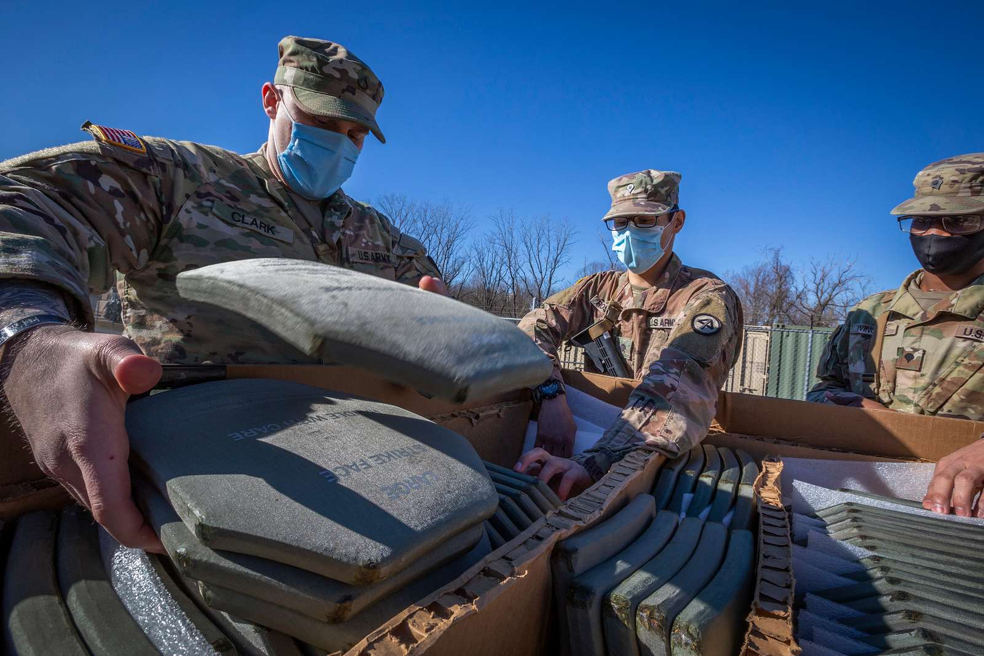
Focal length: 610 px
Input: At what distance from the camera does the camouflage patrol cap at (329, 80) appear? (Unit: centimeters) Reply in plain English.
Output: From where the picture was taken, the camouflage patrol cap at (329, 80) is about 107.6 cm away.
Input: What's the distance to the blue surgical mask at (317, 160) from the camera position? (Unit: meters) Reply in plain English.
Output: The blue surgical mask at (317, 160) sits 1.095 m from the camera.
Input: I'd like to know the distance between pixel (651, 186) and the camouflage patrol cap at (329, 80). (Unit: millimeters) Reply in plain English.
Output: Going straight from pixel (651, 186) to the camouflage patrol cap at (329, 80) covers 824 mm.
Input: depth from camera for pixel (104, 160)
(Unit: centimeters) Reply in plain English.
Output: From where the picture was taken, pixel (104, 160) is about 84.0 cm away.
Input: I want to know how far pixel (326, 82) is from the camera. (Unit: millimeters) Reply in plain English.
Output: The depth of pixel (326, 82) is 1075 mm.
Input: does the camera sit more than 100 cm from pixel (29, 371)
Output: no
